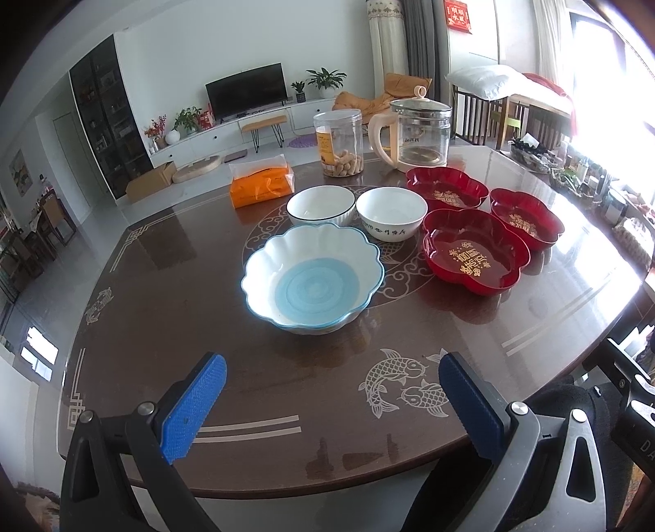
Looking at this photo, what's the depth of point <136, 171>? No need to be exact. 2.26 m
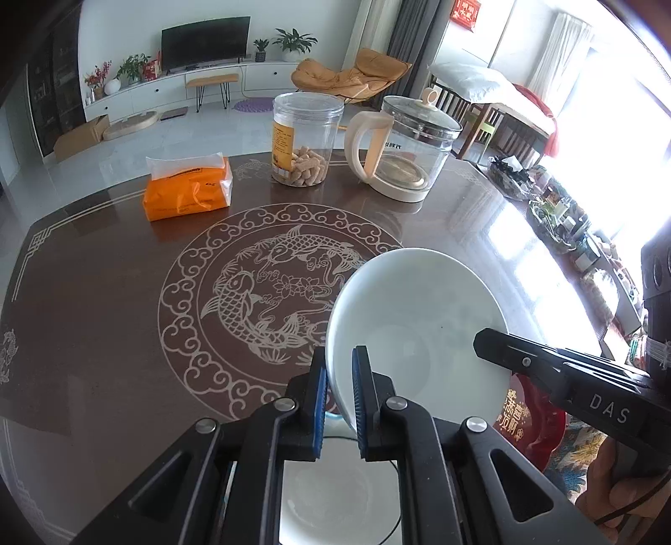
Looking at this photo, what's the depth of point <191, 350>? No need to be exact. 0.25 m
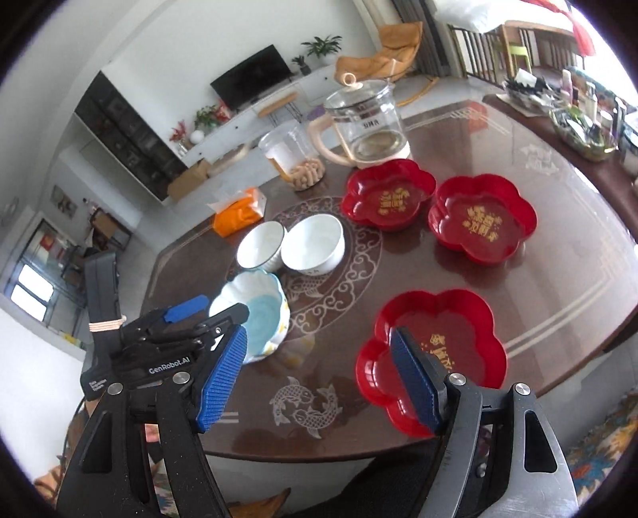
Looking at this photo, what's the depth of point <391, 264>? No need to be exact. 0.39 m
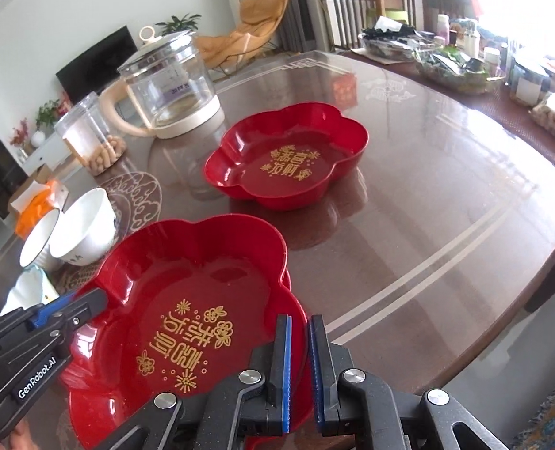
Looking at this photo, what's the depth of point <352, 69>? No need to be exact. 0.51 m
